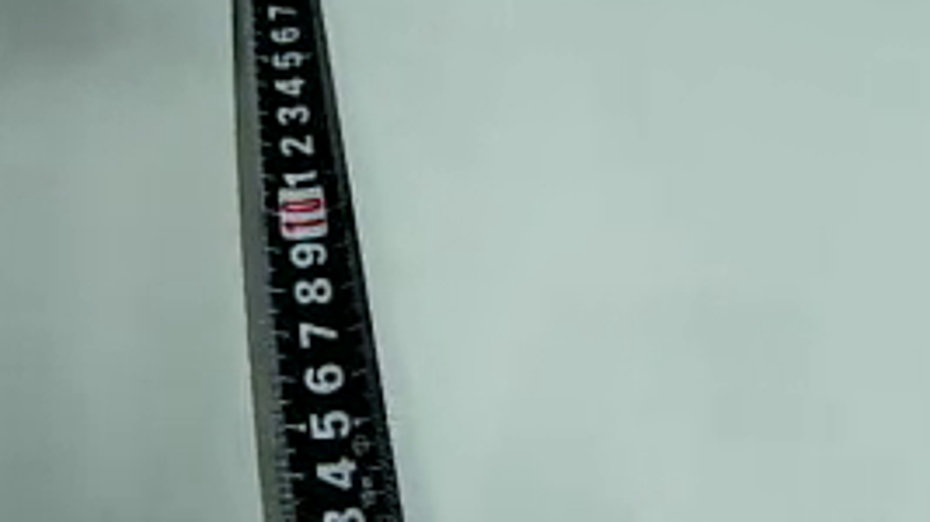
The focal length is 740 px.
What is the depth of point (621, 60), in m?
0.205
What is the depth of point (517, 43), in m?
0.207
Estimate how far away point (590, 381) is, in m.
0.157
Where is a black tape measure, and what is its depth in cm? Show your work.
Location: (318, 398)
Endpoints: (248, 304), (365, 284)
Size in the image = √((365 - 248)² + (304 - 284)²) = 119 px
Actual size ≈ 2.6 cm
Distance from the camera = focal length · actual size / size in the image = 740 · 2.6 / 119 = 16.2 cm
